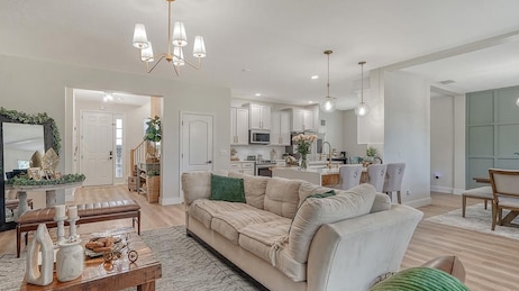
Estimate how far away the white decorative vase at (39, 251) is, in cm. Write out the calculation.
Edge pixels: (42, 223), (38, 285)
Real size ≈ 34.7 cm
Apparent size = √((42 - 38)² + (285 - 223)²) = 62 px
Focal length ≈ 270 px
Depth = focal length × real size / apparent size = 270 × 34.7 / 62 = 151.1 cm
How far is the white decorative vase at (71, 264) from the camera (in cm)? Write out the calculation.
Edge pixels: (69, 242), (69, 281)
Real size ≈ 22.4 cm
Apparent size = 281 - 242 = 39 px
Depth = focal length × real size / apparent size = 270 × 22.4 / 39 = 155.1 cm
